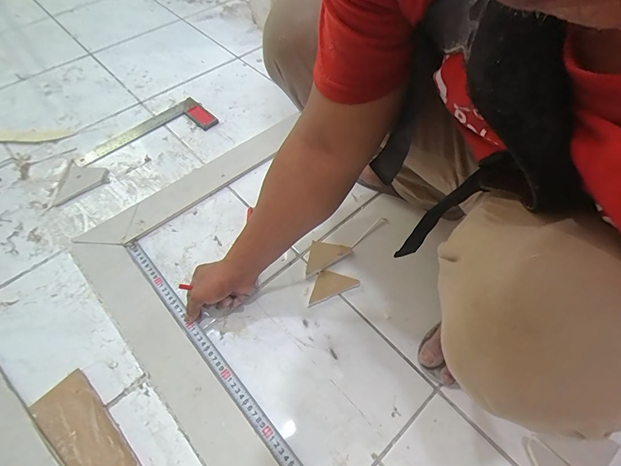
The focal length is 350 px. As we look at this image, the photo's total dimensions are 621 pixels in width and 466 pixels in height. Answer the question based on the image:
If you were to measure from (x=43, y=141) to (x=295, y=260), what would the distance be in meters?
0.629

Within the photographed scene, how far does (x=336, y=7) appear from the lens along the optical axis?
0.907 ft

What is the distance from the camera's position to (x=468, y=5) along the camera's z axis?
21.1 cm

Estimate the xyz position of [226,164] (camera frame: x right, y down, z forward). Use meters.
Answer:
(-0.174, -0.142, 0.728)

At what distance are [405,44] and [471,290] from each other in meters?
0.207

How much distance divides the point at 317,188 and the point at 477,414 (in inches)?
15.34

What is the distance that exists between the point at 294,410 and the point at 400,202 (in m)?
0.409

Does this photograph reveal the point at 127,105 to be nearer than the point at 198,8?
Yes

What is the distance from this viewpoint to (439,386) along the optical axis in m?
0.505

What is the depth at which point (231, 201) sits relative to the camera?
685mm

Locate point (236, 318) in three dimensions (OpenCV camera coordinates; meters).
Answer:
(-0.118, 0.136, 0.558)

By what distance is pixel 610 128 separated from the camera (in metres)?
0.169

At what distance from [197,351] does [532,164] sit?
19.29 inches

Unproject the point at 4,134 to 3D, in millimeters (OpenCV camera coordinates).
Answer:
(-654, -211, 747)

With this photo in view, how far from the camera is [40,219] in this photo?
0.653 meters

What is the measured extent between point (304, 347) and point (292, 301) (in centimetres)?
7.6

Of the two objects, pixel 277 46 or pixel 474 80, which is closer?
pixel 474 80

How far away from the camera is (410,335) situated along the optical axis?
546mm

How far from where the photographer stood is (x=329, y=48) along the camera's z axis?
0.308 m

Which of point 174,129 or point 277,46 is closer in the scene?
point 277,46

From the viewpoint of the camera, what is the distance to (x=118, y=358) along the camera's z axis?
52.1 centimetres

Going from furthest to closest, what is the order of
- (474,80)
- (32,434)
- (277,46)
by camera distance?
(32,434)
(277,46)
(474,80)

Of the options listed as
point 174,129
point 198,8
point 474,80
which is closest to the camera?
point 474,80
